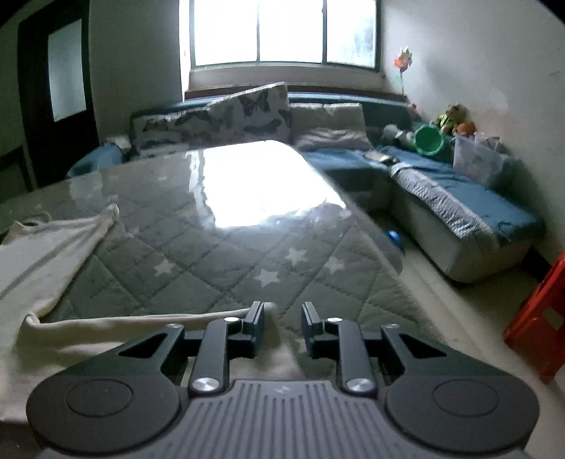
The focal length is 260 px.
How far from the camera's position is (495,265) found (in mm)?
920

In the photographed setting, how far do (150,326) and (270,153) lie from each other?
44.3 centimetres

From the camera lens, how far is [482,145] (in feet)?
3.603

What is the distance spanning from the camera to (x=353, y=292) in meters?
0.202

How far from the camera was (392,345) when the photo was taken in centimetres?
7.3

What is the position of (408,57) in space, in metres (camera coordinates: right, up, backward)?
(1.026, 1.537, -1.557)

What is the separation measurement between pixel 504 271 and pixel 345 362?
1577 millimetres

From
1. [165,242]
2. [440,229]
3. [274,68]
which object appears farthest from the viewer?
[274,68]

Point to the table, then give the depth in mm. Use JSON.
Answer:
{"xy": [219, 247], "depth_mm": 253}

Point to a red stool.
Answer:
(540,318)

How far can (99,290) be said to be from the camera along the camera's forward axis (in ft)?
0.650

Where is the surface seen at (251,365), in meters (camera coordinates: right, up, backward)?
(-0.018, -0.068, -0.136)

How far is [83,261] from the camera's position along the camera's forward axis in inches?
9.06

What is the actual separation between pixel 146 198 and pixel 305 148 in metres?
1.420

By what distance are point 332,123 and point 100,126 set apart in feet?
5.848

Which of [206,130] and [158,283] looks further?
[206,130]

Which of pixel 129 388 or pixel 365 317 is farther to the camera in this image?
pixel 365 317

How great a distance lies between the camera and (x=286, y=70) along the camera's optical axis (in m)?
2.091

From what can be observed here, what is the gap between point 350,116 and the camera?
66.52 inches

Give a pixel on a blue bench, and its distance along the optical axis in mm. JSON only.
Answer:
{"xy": [459, 205], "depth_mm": 977}

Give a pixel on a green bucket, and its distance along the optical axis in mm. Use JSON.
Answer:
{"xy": [429, 141], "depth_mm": 1529}
